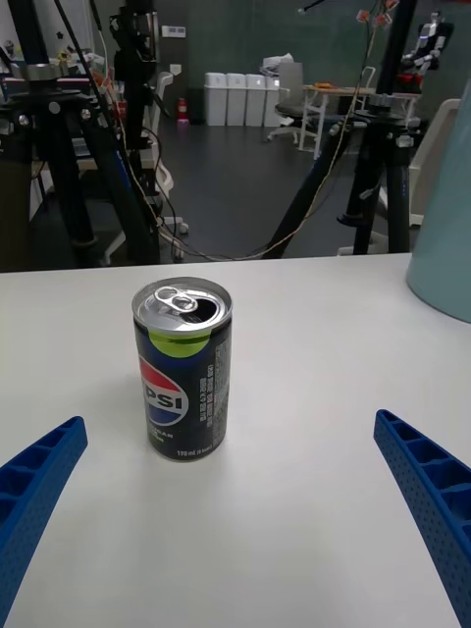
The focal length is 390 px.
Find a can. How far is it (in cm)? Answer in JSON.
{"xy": [183, 339], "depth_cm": 18.4}
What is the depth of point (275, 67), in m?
5.572
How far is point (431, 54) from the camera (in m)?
4.648
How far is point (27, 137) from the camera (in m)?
0.525
